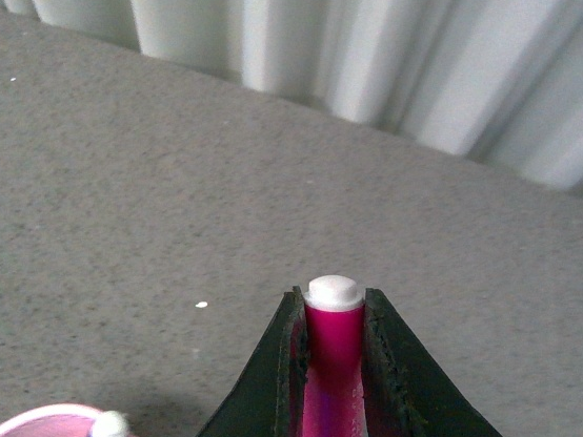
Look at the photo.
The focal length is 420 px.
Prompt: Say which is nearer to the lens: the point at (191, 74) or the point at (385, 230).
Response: point at (385, 230)

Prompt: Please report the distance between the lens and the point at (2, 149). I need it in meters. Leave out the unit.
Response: 0.401

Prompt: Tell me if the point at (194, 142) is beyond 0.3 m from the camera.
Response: Yep.

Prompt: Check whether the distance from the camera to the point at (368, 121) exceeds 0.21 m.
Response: Yep.

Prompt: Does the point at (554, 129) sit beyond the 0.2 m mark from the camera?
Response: Yep.

